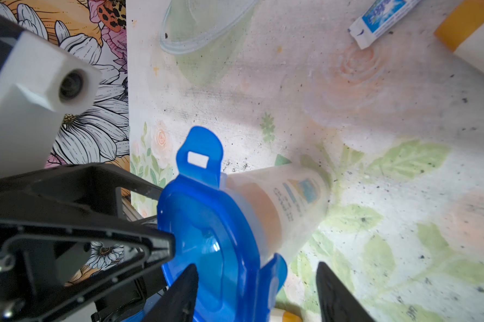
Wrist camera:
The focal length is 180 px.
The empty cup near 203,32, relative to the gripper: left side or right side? left
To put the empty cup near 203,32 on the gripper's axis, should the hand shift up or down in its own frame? up
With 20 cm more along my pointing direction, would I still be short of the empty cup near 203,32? Yes
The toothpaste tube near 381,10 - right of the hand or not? Yes
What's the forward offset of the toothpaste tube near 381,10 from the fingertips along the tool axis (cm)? 12.3
